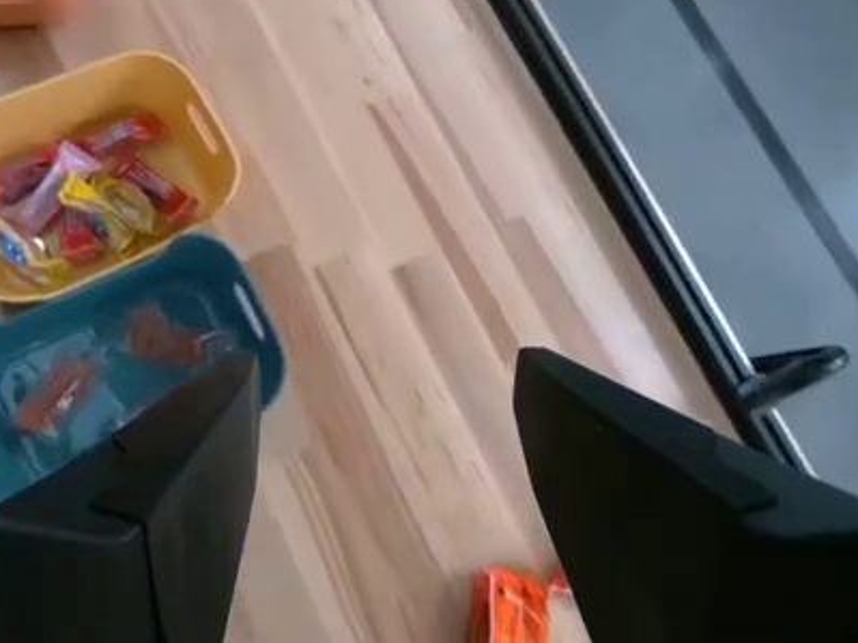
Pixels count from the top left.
Which direction in the camera image, right or left, would you advise sending the gripper so it ends up farther from the red wrapper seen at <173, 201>? Answer in JSON.
Answer: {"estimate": "right"}
Starting from the centre of the picture, which direction leads away from the yellow tray seen at <138, 82>, left or right? Answer in JSON.
Answer: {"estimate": "right"}
Which direction, left or right, would a camera pan that heads away from the red wrapper? Answer in JSON.
Answer: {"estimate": "right"}
